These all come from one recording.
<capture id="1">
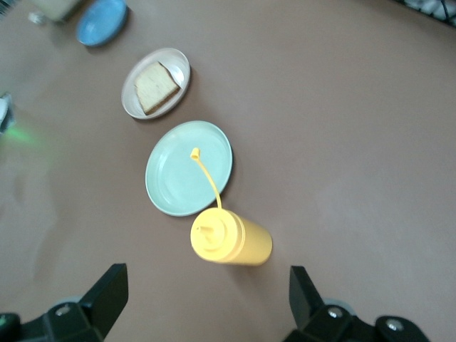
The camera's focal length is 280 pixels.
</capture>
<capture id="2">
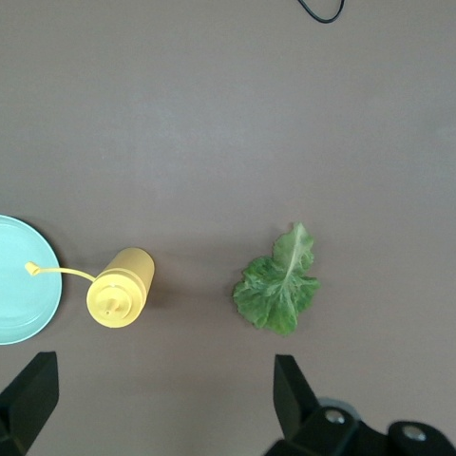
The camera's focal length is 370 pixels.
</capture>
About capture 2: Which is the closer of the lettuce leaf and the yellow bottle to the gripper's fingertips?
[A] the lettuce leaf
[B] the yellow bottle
[B] the yellow bottle
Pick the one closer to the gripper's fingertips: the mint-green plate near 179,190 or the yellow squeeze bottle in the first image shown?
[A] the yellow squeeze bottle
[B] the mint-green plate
[A] the yellow squeeze bottle
